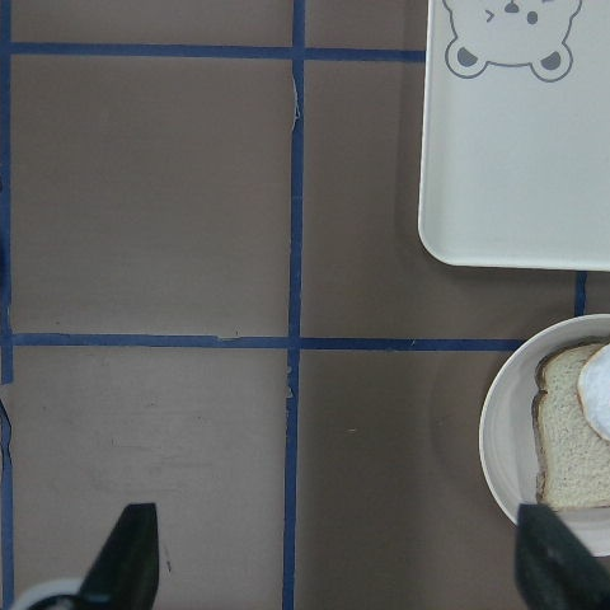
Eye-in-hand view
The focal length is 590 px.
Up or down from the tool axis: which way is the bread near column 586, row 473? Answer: Down.
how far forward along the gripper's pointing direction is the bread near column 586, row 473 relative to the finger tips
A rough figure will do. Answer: ~31 cm.
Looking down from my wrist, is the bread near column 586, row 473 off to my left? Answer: No.
